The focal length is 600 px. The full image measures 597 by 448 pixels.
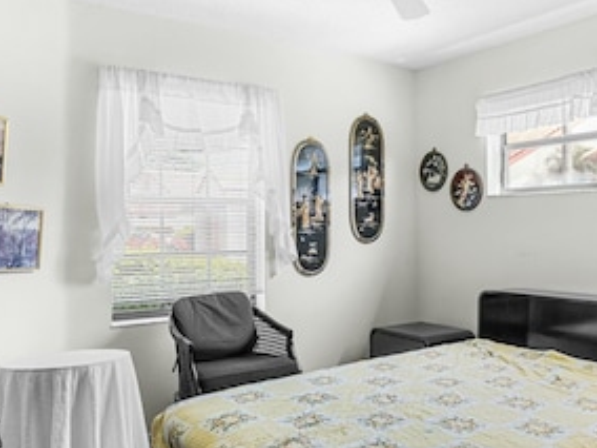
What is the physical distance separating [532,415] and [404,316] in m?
2.81

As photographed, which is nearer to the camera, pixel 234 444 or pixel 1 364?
pixel 234 444

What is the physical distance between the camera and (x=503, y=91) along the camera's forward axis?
4375 mm

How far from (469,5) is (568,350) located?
2.31 metres

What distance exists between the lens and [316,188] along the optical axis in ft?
15.6

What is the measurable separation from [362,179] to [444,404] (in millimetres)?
2633

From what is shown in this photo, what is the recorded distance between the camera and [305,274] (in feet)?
15.4

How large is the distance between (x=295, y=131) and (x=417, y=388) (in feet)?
7.86

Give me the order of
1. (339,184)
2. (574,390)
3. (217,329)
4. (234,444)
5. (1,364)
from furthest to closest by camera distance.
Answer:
(339,184)
(217,329)
(1,364)
(574,390)
(234,444)

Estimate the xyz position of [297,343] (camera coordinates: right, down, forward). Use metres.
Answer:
(0.02, 0.93, 4.66)

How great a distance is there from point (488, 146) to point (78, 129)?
2925mm

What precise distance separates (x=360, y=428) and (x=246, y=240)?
7.61 ft

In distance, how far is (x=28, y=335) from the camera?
3.63 metres

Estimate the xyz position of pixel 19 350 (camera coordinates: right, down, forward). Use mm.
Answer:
(-1518, 706, 3565)

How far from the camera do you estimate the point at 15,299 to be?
3560mm

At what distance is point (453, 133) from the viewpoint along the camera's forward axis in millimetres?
4906

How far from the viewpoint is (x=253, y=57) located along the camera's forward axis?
4506 millimetres

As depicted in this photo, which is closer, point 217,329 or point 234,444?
point 234,444

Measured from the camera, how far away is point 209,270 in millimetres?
4393

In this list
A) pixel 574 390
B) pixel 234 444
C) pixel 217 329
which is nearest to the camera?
pixel 234 444

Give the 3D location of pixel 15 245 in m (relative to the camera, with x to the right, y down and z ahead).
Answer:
(-1.53, 0.12, 3.55)

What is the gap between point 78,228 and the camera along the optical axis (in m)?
3.91
